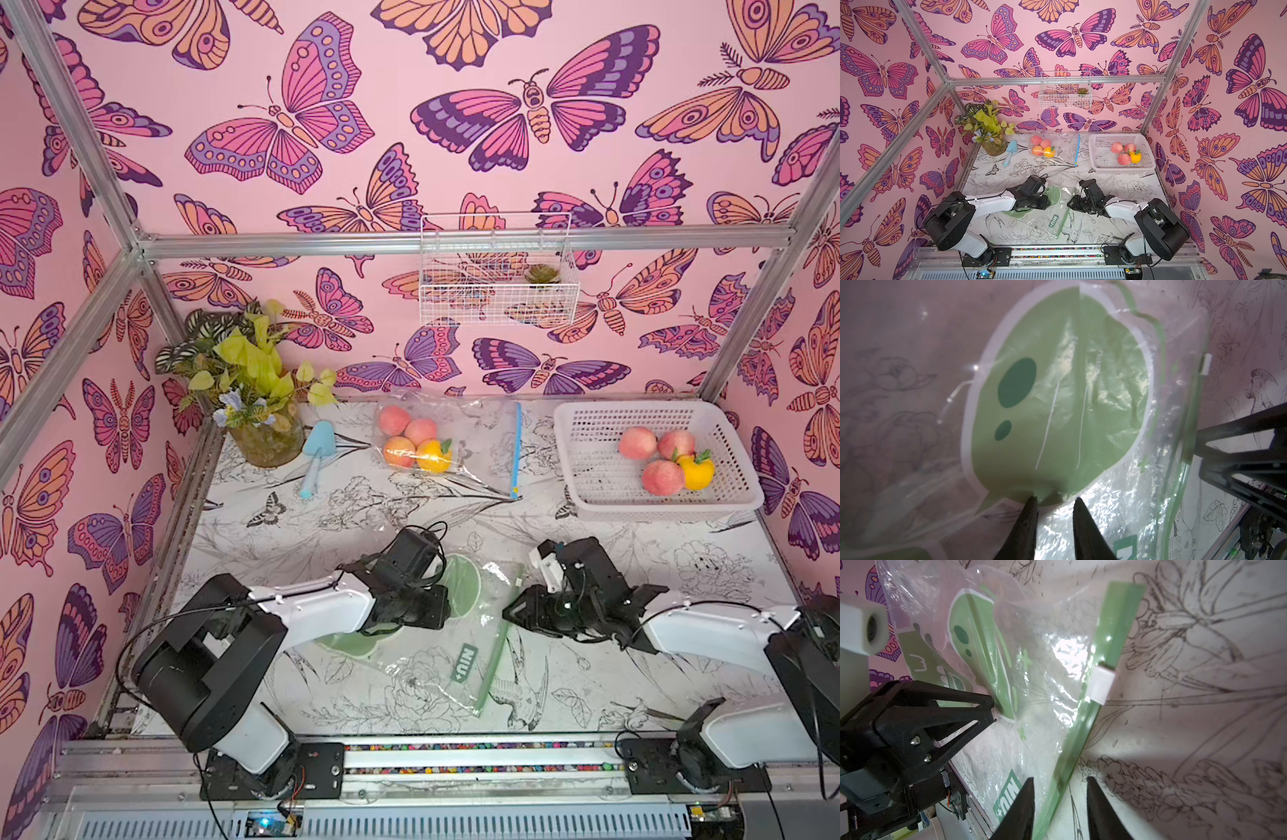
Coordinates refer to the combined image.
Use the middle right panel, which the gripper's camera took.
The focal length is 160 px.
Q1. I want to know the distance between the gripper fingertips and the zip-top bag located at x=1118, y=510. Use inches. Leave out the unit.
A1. 2.6

